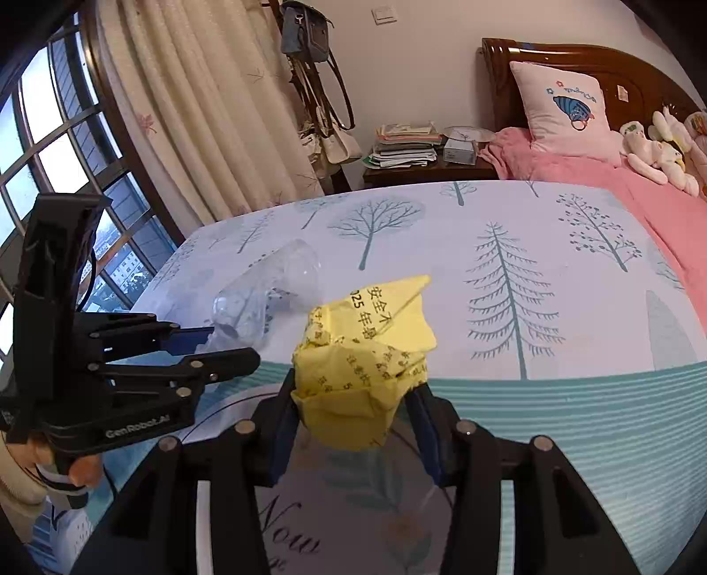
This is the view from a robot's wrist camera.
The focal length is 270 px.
(1) Is the spot at pixel <555, 189> at a shallower depth than the spot at pixel <318, 475>? Format: JSON
Solution: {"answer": false}
(2) Estimate the real-world distance between the spot at pixel <304, 464> and the spot at pixel <555, 189>. Measure in m. Format: JSON
Solution: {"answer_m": 0.350}
(3) What's the camera's distance to the spot at pixel <347, 335>, in m? Format: JSON
Solution: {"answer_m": 0.103}
(4) For the spot at pixel <330, 132> and the spot at pixel <304, 464>, how much farther from the camera is the first, in m? Format: JSON
Solution: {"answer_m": 0.623}
(5) Out of the spot at pixel <423, 344> and the spot at pixel <563, 163>, which one is the farther away? Format: JSON
Solution: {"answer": "spot at pixel <563, 163>"}
(6) Estimate the true distance between the spot at pixel <563, 163> and the spot at pixel <330, 132>. Measure in m. Format: JSON
Solution: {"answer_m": 0.715}
(7) I want to know how far the spot at pixel <318, 475> is from the spot at pixel <347, 335>. Measure in m. Format: JSON
Solution: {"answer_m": 0.075}
